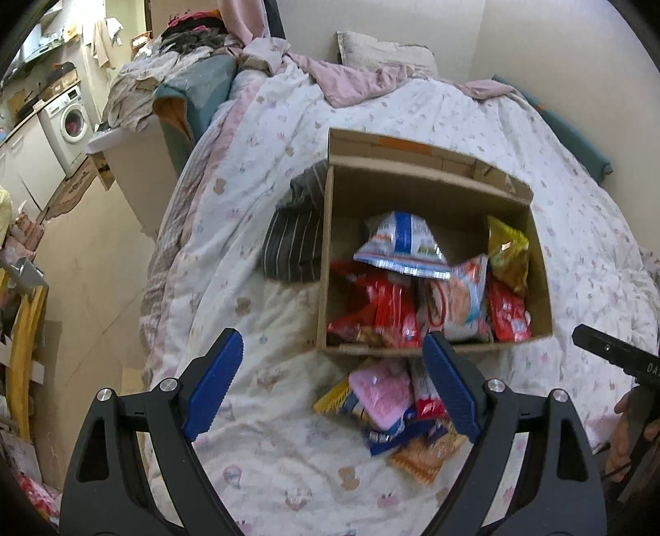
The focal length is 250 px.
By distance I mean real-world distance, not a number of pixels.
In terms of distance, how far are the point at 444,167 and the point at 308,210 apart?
277 millimetres

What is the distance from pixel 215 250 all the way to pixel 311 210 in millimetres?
145

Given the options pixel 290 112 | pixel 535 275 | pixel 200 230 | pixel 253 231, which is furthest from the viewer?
pixel 290 112

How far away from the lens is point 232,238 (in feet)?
1.155

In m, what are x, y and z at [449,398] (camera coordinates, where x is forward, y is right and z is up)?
(0.077, 0.043, -0.049)

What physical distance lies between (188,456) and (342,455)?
0.222 meters

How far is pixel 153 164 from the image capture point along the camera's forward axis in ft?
1.863

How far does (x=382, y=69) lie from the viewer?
73.6 cm

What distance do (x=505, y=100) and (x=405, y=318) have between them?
1.223 meters

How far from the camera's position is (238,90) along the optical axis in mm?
518

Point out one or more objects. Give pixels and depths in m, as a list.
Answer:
- snack-filled cardboard box (433, 182): 0.259 m

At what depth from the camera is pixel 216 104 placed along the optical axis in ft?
1.428

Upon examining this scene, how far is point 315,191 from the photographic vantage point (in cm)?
32.0

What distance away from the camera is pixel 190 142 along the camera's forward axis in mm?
364

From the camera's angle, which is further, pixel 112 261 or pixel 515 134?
pixel 112 261

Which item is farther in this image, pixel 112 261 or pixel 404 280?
pixel 112 261

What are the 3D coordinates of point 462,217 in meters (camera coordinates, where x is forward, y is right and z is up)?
(0.321, 0.184, 0.067)

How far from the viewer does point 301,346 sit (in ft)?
0.888
